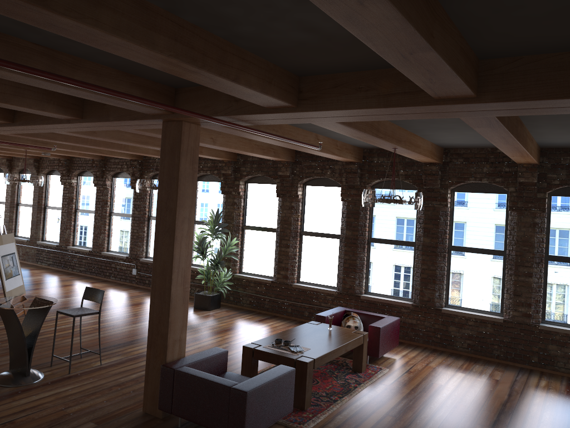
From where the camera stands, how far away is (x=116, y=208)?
13.1 metres

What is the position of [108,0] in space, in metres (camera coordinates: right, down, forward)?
(-0.92, -0.99, 2.57)

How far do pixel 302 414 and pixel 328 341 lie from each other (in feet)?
3.77

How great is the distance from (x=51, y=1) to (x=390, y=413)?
523 centimetres

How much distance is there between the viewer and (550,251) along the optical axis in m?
7.67

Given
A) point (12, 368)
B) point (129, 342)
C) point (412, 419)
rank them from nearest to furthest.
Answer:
point (412, 419)
point (12, 368)
point (129, 342)

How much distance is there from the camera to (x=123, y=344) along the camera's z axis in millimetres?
7464

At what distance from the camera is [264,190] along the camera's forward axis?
10.6m

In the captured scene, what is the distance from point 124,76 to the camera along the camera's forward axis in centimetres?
448

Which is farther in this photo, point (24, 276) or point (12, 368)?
point (24, 276)

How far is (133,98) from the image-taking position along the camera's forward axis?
12.5ft

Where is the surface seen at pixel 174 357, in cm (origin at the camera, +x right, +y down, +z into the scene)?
(-116, 174, 518)

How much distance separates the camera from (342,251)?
935 centimetres

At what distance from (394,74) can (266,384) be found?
303 cm

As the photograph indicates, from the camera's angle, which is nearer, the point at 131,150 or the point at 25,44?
the point at 25,44

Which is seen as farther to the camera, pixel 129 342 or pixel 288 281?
pixel 288 281

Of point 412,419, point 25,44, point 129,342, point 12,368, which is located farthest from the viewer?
point 129,342

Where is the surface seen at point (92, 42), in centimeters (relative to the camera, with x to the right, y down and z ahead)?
(-107, -83, 275)

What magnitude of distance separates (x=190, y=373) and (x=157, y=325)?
68 cm

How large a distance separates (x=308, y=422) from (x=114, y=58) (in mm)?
4032

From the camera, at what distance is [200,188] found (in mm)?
11527

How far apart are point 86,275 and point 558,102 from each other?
12.5m

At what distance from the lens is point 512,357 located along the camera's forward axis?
7697 millimetres
